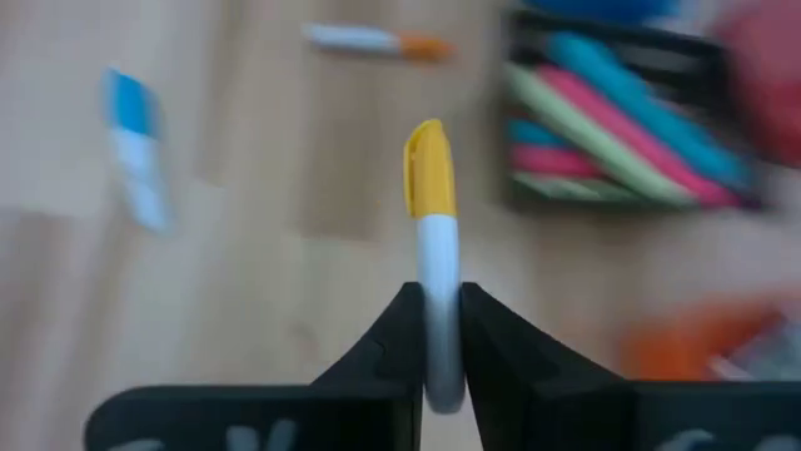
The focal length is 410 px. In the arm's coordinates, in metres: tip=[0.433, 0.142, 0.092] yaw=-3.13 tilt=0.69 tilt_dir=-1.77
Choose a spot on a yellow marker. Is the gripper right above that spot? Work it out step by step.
Yellow marker: at (429, 244)
Spot straight below the gripper: (442, 296)
Gap right in the picture ≈ -0.006 m
Gap up in the picture ≈ 0.012 m
Picture right, in the arm's axes = (cos(yaw), sin(yaw)) = (cos(-3.13), sin(-3.13)) = (-1.000, -0.012)
Picture up, in the arm's axes = (-sin(yaw), cos(yaw)) = (0.012, -1.000)
Move = gap right × picture right + gap up × picture up = -0.006 × (-1.000, -0.012) + 0.012 × (0.012, -1.000) = (0.006, -0.012) m
Target = tip + move = (0.433, 0.142) + (0.006, -0.012) = (0.439, 0.130) m
Length of the move = √(0.006² + (-0.012)²) = 0.013 m
Lined up (within 0.02 m)? 0.013 < 0.02, so yes
